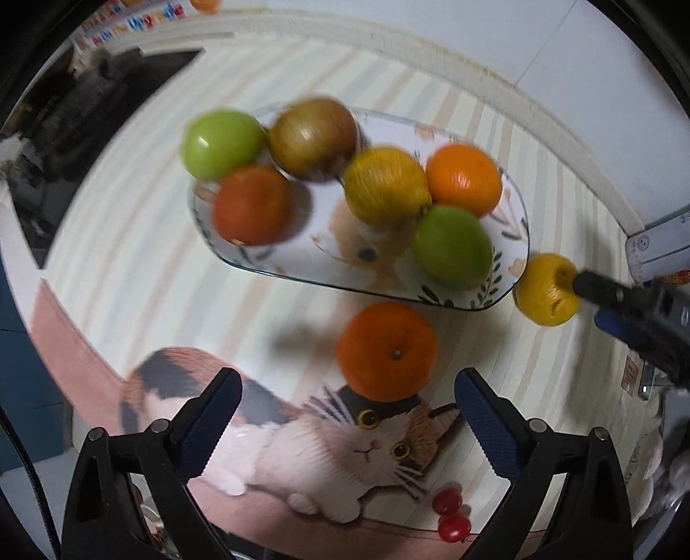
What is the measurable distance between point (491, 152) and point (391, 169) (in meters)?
0.181

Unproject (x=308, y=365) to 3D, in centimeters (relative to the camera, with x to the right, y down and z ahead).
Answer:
(-2.8, 5.2, 18.3)

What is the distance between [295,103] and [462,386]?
19.4 cm

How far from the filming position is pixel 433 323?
196 mm

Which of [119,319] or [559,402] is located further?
[559,402]

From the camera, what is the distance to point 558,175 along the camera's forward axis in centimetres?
24.4

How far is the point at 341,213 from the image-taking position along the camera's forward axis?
196 mm

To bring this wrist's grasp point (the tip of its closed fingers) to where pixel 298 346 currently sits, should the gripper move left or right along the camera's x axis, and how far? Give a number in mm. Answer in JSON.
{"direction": "left", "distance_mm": 35}

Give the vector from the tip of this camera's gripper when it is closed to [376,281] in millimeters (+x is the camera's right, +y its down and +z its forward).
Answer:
(20, -42, 46)

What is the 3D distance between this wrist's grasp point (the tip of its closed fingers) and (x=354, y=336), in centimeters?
2.4

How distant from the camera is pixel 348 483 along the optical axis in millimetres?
169

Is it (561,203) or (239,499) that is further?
(561,203)

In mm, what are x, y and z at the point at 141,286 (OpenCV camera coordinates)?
(-178, -5, 180)

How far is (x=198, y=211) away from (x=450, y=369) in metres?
0.226

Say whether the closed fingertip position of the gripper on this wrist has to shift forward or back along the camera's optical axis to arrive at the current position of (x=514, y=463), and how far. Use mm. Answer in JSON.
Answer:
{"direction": "back", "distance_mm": 77}

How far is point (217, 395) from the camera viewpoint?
83mm

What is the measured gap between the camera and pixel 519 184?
230 mm

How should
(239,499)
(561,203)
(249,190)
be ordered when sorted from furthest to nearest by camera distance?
1. (561,203)
2. (239,499)
3. (249,190)

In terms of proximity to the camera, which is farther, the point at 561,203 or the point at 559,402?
the point at 561,203

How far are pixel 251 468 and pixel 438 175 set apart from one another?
26.4 cm

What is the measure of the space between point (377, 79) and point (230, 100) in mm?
173

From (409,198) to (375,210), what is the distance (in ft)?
0.074

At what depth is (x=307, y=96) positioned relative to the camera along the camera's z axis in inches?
8.84

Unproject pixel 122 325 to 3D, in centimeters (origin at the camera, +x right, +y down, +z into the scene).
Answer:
(-20.1, 2.9, 17.2)

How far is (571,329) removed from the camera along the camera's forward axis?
0.209m

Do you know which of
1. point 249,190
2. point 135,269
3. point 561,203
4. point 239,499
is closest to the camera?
point 249,190

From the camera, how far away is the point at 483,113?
245mm
